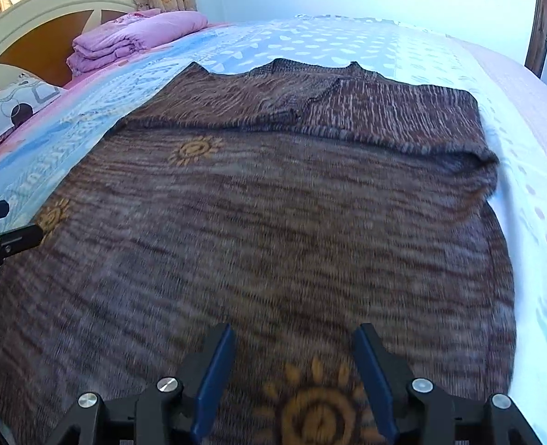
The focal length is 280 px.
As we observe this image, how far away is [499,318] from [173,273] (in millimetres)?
178

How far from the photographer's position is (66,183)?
0.826ft

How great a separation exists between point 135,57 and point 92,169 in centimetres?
78.3

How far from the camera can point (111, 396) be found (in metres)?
0.107

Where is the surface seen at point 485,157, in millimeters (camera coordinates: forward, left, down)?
(171, -161, -56)

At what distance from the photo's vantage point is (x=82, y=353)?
12.3cm

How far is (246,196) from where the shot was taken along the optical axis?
0.605 ft

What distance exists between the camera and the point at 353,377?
0.103 m

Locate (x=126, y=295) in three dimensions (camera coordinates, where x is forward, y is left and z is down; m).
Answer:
(0.144, 0.086, 0.040)

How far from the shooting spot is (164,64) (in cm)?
56.1

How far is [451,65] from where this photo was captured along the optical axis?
1.418 ft

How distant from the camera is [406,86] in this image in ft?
0.952

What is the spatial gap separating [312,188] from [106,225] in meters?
0.155

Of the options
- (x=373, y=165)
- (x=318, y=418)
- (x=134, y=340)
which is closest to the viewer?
(x=318, y=418)

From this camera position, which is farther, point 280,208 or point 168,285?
point 280,208

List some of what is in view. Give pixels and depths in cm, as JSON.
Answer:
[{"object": "sun motif", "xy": [316, 423], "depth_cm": 9.3}]

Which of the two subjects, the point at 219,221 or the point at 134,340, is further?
the point at 219,221

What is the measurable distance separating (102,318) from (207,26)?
1.553 m
